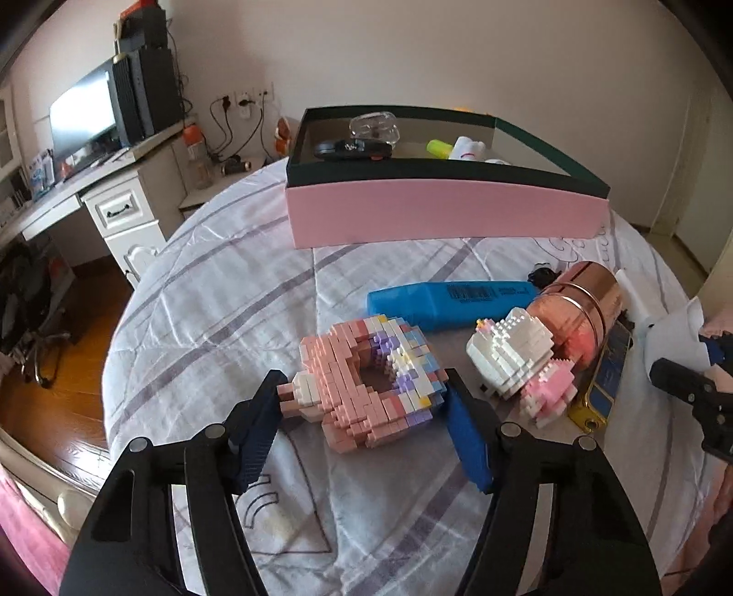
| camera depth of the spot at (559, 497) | 5 centimeters |
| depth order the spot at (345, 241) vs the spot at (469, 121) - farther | The spot at (469, 121) |
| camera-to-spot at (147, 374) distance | 11 centimeters |
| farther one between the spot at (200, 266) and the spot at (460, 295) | The spot at (200, 266) |
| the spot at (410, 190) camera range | 16 centimeters |
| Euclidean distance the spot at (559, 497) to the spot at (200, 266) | 22 centimeters |
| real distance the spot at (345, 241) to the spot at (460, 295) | 9 centimeters |
